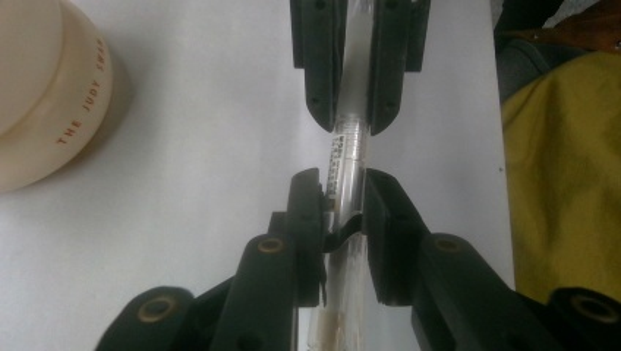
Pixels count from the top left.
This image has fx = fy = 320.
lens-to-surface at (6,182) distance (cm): 13.1
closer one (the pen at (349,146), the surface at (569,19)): pen at (349,146)
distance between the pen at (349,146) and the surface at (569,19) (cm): 38.0
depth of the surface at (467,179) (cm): 14.7
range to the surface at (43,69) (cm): 11.5
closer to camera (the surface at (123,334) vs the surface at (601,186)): surface at (123,334)
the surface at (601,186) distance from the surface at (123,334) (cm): 24.7
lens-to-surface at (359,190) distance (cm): 9.3
